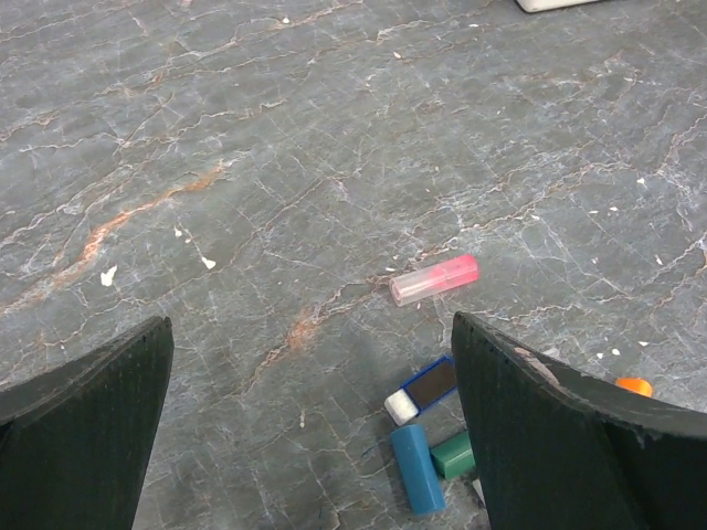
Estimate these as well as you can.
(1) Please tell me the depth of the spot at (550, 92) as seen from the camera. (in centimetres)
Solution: 28.8 centimetres
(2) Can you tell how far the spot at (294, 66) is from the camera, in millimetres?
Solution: 290 millimetres
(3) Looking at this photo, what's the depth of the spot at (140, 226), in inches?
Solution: 9.1 inches
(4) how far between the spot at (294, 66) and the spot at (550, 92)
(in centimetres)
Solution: 15.3 centimetres
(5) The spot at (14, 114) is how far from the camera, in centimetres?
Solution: 26.3 centimetres
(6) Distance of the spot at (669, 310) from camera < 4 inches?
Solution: no
